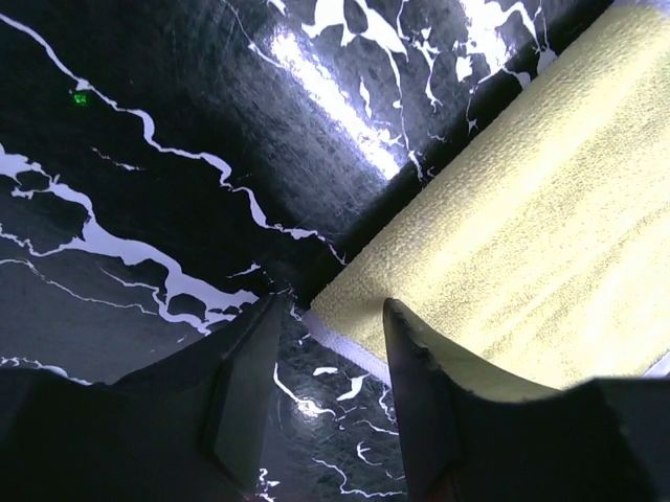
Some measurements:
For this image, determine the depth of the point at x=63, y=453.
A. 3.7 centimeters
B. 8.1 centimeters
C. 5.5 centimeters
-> A. 3.7 centimeters
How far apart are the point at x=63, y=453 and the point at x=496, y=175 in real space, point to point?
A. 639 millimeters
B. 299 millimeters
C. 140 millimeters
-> C. 140 millimeters
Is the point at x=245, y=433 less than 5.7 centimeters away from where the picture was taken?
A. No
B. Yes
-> A. No
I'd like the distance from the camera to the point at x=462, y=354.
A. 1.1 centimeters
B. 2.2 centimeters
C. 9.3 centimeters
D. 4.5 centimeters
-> C. 9.3 centimeters
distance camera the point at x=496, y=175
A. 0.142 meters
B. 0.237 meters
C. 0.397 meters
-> A. 0.142 meters
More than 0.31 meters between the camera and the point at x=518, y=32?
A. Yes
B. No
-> B. No
